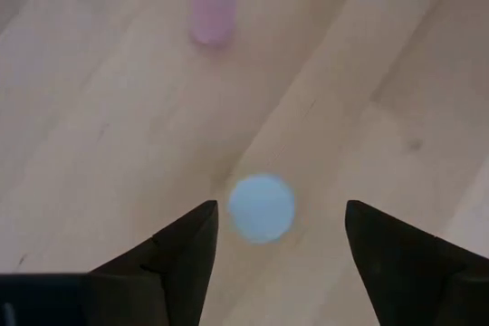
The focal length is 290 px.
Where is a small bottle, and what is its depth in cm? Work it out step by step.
Location: (213, 13)
Endpoints: (190, 22), (234, 22)
Span in pixels = 234 - 190 = 44 px
Real span ≈ 2.5 cm
Depth = focal length * real span / span in pixels = 290 * 2.5 / 44 = 16.5 cm
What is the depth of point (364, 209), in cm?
9.3
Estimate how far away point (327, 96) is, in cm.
18.2
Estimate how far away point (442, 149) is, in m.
0.197
